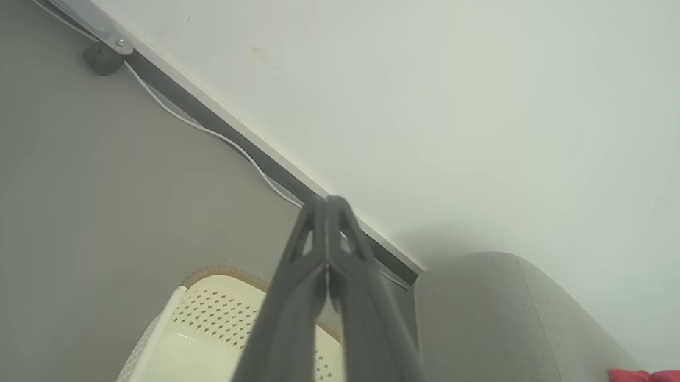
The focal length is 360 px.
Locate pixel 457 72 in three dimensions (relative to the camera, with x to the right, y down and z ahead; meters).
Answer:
(0.212, -0.214, 0.634)

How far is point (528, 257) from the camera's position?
2.990 ft

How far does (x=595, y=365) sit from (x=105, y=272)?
763 millimetres

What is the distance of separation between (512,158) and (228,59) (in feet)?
1.975

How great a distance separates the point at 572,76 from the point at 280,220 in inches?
24.60

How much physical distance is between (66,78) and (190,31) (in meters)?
0.231

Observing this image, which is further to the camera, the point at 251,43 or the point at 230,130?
the point at 230,130

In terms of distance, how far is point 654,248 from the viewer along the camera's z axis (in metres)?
0.820

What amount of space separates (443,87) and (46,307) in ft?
2.250

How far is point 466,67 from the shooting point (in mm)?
625

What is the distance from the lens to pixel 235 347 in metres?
0.538

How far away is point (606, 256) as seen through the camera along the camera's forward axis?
86.6 cm

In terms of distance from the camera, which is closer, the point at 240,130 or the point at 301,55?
the point at 301,55

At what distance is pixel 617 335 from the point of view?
1074 millimetres

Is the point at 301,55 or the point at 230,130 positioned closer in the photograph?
the point at 301,55

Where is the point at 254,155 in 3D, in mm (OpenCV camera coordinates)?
(-192, -82, 807)

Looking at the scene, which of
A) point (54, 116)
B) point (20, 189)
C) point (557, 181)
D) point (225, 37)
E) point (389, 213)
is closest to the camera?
point (20, 189)

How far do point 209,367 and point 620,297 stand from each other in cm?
105.1

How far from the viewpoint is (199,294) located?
45.9 centimetres

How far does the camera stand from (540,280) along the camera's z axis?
691mm

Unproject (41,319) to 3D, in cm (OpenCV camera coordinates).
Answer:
(-35.4, 15.4, 40.7)

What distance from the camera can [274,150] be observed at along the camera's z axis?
2.623ft

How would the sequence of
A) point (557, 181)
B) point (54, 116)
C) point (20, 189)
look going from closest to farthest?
point (20, 189)
point (54, 116)
point (557, 181)
